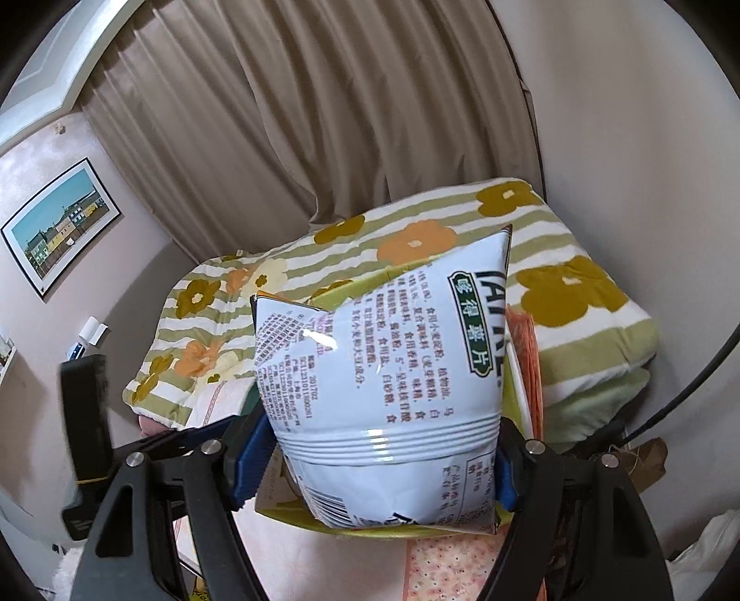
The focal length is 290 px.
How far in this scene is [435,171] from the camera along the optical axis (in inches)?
47.58

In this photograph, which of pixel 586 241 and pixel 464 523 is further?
pixel 586 241

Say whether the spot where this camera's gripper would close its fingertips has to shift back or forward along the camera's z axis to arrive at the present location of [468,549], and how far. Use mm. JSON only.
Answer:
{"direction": "forward", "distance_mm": 72}

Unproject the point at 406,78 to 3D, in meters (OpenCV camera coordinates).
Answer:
(0.158, -1.023, 0.896)

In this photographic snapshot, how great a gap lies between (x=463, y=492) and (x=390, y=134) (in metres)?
1.385

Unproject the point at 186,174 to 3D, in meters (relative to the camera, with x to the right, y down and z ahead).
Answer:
(-1.118, -0.858, 1.299)

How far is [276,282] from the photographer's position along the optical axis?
1157 millimetres

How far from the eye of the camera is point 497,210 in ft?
2.858

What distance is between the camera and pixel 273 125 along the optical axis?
1.003 meters

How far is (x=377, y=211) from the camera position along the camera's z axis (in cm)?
118.4

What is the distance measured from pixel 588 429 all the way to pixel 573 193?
874 millimetres

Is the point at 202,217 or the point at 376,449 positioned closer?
the point at 376,449

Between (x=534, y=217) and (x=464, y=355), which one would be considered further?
(x=534, y=217)

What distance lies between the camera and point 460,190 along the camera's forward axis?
1051 mm

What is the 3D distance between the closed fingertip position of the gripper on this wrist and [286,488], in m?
0.215

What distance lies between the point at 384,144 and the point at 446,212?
51.3 cm

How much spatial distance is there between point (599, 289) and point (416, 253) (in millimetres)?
572

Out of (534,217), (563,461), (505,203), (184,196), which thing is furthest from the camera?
(184,196)

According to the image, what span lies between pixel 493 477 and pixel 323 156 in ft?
4.647

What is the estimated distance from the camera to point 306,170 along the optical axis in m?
1.189

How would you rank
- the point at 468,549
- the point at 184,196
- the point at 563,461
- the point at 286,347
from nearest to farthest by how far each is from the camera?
the point at 563,461
the point at 286,347
the point at 468,549
the point at 184,196

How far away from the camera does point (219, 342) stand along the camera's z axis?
105.2 cm

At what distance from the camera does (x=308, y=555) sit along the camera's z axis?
245mm

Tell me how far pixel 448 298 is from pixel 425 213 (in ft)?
3.448

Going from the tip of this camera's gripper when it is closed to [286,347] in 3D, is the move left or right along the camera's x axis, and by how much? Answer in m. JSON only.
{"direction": "left", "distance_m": 0.028}

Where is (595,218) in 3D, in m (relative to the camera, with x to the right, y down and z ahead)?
(0.785, -0.339, 0.713)

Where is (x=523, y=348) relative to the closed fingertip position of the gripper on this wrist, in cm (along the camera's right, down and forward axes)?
(17.9, 0.2, 16.7)
